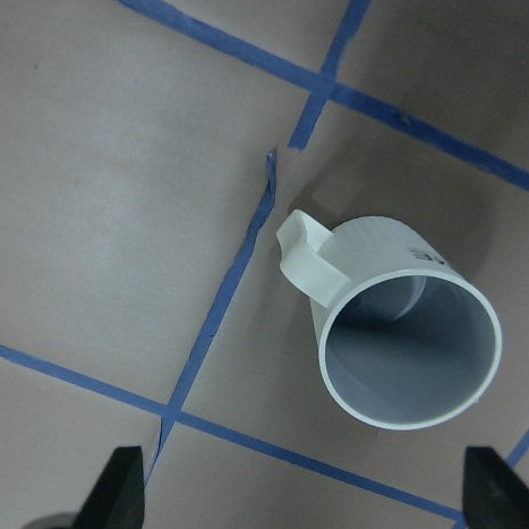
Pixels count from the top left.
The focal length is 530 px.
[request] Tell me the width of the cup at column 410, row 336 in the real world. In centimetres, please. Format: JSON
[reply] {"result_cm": 6.8}
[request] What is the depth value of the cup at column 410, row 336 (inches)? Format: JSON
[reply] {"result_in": 12.4}
